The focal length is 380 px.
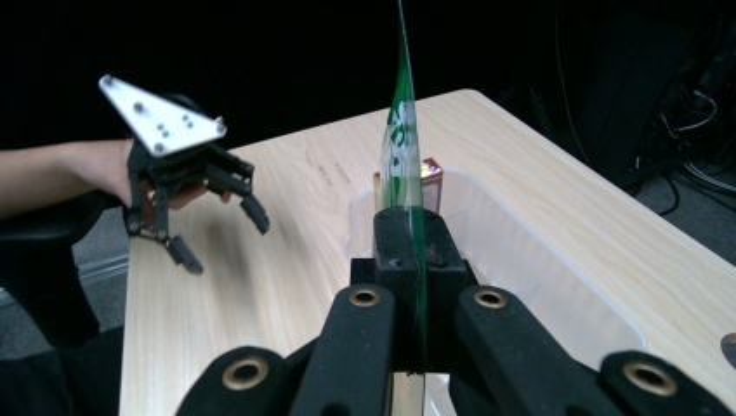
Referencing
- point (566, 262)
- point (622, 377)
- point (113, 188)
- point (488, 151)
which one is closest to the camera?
point (622, 377)

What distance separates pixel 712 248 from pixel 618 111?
54.0 cm

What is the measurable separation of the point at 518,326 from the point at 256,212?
1.148 ft

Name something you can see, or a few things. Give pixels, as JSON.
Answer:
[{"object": "clear plastic tub", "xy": [554, 260]}]

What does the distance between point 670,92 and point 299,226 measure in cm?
138.8

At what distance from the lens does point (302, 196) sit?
1.691 ft

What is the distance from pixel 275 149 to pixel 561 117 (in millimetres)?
1284

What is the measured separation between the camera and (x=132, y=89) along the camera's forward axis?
0.981 ft

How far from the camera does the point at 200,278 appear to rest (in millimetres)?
423

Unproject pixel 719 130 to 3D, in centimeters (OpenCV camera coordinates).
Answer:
(129.6, -28.5, 138.1)

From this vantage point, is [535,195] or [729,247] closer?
[535,195]

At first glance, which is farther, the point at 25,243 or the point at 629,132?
the point at 629,132

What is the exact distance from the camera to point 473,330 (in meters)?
0.063

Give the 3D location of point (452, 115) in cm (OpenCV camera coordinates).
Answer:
(14.7, -16.1, 65.4)

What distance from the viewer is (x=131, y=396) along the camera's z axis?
331 millimetres

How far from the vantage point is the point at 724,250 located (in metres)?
1.223

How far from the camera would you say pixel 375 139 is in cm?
60.8

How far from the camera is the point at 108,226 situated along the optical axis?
4.797ft
